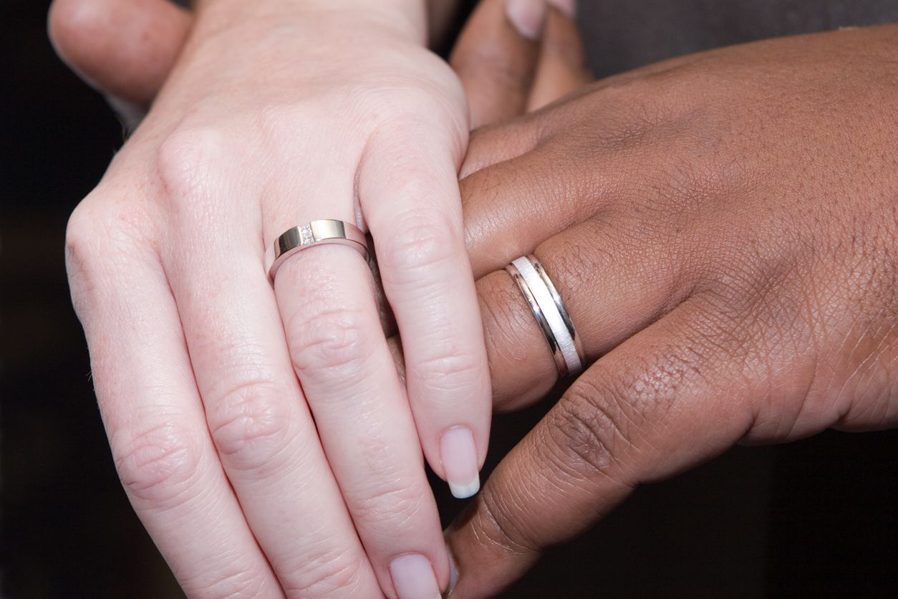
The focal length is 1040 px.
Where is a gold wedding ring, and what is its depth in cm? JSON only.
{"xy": [316, 238], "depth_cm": 17.7}
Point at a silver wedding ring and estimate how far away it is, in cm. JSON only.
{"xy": [550, 314], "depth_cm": 18.5}
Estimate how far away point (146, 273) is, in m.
0.186
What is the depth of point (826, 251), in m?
0.177
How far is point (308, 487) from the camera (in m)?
0.174
